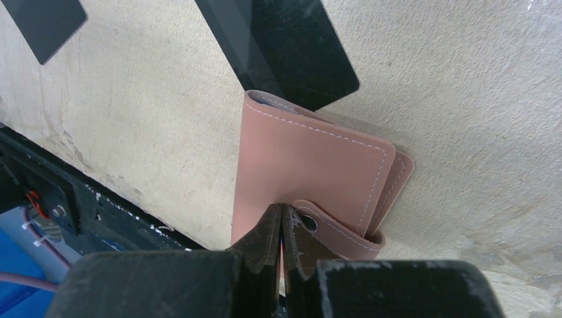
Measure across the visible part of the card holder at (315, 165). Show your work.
Actual size ≈ 8.2 cm
Edge pixels: (238, 165), (401, 189)
Size in pixels = √((401 − 238)² + (189 − 165)²) = 165 px
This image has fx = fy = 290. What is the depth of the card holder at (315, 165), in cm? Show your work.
Distance from the camera = focal length × actual size / size in pixels = 290 × 8.2 / 165 = 14.4 cm
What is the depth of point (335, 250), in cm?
14.1
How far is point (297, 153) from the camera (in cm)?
13.2
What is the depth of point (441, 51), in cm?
10.1
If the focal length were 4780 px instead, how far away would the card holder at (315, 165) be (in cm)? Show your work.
Distance from the camera = focal length × actual size / size in pixels = 4780 × 8.2 / 165 = 237.6 cm
